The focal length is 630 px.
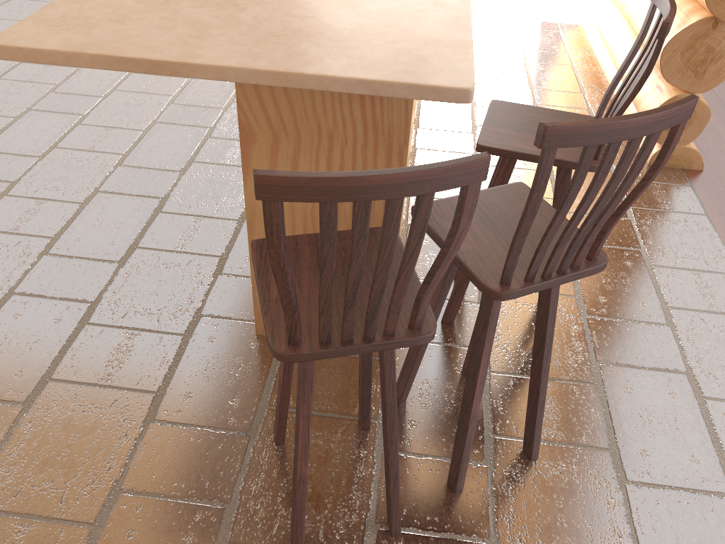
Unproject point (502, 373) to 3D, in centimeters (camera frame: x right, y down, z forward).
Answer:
(55, 40, 246)

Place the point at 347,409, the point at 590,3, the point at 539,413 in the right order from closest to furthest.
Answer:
1. the point at 539,413
2. the point at 347,409
3. the point at 590,3

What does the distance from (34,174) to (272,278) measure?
250 cm

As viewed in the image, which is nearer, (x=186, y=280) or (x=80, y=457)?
(x=80, y=457)

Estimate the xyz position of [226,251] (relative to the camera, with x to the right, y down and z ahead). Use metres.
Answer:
(-0.64, -0.10, 2.97)

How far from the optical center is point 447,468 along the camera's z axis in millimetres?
2117

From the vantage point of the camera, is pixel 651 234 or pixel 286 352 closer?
pixel 286 352

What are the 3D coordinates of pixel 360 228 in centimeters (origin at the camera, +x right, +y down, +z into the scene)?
(0, -8, 109)

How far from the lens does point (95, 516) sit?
1.93 m

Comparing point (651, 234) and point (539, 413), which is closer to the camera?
point (539, 413)

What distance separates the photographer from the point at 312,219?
2.16 metres

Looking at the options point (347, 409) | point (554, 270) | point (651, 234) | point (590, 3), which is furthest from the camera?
point (590, 3)

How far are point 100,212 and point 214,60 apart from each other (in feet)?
6.29

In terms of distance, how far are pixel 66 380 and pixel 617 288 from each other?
2.36m

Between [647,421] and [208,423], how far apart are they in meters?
1.59

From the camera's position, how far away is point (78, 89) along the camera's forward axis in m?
4.24

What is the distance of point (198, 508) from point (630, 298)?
80.2 inches

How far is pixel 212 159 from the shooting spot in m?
3.61

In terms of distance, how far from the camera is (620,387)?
243 cm

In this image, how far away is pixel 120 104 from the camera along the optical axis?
13.5 ft

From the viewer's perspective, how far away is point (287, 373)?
185cm

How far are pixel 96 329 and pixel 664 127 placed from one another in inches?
85.3

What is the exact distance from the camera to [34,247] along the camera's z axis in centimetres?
292
